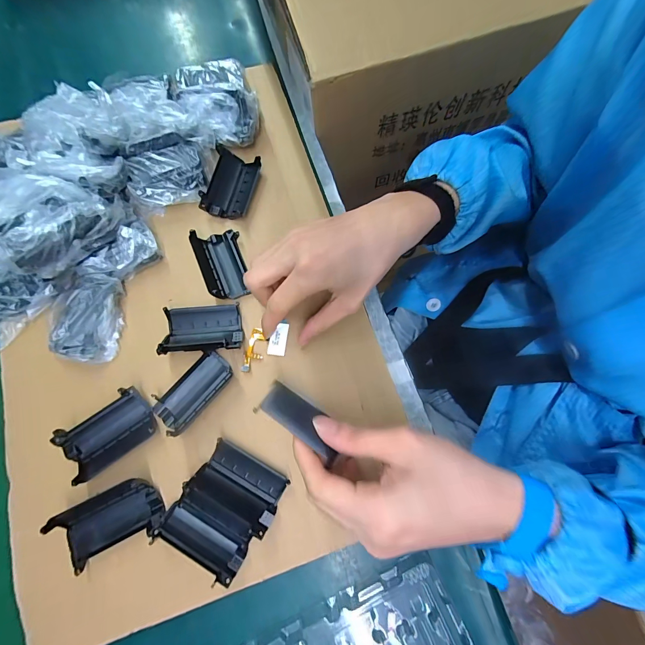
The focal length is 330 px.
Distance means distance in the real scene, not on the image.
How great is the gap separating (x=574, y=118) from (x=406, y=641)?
43.3cm

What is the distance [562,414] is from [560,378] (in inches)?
1.83

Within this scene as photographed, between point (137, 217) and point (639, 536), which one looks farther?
point (137, 217)

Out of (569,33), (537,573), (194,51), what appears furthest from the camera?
(194,51)

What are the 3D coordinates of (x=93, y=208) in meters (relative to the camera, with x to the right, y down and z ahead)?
(-0.195, -0.097, 0.278)

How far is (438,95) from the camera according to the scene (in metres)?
0.371

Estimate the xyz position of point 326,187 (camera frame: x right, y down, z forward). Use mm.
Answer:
(4, -152, 368)

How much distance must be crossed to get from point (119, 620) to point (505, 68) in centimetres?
63.0

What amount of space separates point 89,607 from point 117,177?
352 millimetres

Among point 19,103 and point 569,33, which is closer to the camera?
point 569,33

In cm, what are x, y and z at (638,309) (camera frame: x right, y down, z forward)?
(23.6, -1.0, 24.5)

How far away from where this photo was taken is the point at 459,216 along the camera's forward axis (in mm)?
307

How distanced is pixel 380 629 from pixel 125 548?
20.8 cm

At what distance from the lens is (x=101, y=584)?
0.247m

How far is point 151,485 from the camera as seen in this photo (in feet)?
0.885

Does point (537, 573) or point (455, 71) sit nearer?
point (537, 573)

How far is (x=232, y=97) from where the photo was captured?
325 mm

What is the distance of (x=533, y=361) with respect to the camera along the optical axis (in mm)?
361

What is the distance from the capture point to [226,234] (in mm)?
337

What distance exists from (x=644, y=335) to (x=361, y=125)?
33.7cm

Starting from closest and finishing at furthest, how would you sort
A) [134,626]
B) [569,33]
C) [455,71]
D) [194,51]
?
[134,626] < [569,33] < [455,71] < [194,51]

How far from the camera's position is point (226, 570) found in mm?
248

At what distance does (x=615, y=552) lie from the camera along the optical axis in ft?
0.621
